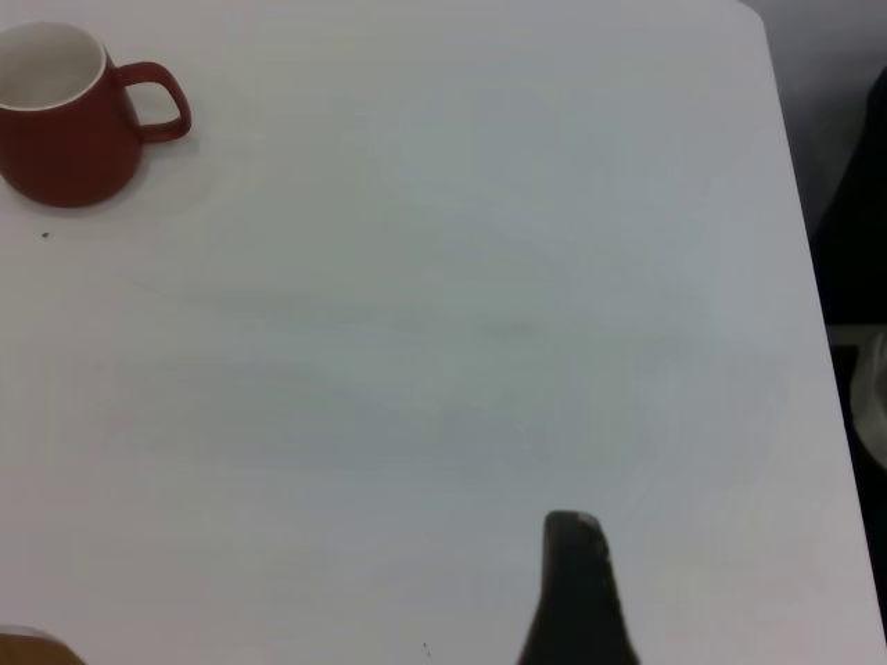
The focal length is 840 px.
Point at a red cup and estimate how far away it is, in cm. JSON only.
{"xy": [69, 125], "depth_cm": 49.6}
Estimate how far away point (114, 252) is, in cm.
54.6
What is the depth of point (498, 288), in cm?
55.0
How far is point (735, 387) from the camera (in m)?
0.52
